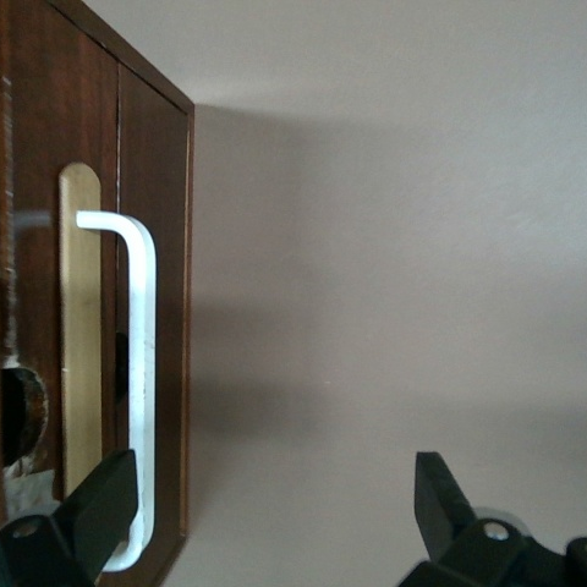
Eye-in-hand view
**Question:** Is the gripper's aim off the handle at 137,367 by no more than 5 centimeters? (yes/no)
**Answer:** no

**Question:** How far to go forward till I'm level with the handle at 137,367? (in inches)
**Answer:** approximately 1.8 inches

